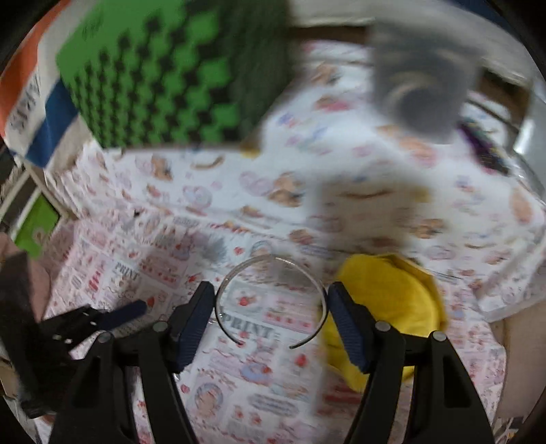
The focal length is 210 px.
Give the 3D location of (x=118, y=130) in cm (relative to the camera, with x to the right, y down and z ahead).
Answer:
(-12.9, -8.4, 12.5)

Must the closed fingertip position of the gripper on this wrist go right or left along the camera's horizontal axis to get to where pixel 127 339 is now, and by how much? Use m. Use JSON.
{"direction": "left", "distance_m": 0.061}

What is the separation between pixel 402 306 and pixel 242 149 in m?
0.194

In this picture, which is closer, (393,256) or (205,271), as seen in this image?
(393,256)

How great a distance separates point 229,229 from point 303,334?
0.479 ft

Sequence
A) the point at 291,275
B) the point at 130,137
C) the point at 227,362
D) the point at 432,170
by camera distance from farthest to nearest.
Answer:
1. the point at 291,275
2. the point at 227,362
3. the point at 130,137
4. the point at 432,170

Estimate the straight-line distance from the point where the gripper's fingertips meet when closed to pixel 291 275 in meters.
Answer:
0.084

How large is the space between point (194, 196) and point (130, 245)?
145 millimetres

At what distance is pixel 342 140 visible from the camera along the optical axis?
11.7cm

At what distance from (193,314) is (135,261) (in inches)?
8.21

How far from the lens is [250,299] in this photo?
0.201 meters

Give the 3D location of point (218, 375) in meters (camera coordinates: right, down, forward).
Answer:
(-0.050, 0.134, 0.157)

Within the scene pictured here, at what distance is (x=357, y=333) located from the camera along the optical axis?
72mm

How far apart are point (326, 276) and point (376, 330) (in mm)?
136

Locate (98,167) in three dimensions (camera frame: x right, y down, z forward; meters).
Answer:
(-0.258, -0.094, 0.221)

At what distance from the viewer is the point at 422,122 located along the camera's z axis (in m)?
0.099

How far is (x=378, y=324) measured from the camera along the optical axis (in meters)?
0.074

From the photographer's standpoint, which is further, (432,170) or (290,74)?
(290,74)

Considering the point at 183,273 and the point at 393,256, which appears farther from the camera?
the point at 183,273

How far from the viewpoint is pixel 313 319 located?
18.3 centimetres

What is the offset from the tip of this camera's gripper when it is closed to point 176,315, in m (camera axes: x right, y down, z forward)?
(-0.044, 0.001, -0.048)

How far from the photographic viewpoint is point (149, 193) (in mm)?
231

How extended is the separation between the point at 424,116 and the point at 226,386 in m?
0.266

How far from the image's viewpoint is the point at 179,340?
6.6cm

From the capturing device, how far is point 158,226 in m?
0.265

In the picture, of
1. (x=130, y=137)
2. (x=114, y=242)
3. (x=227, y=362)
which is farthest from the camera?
(x=114, y=242)

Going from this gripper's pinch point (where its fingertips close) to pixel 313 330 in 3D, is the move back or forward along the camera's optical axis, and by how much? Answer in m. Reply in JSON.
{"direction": "forward", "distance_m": 0.047}
